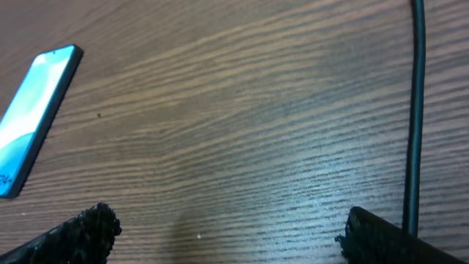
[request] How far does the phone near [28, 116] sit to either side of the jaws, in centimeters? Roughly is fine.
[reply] left: 20 cm
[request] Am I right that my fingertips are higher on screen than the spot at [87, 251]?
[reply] yes
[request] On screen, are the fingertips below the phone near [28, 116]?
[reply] yes
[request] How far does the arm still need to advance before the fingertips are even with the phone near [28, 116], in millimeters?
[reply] 138 mm
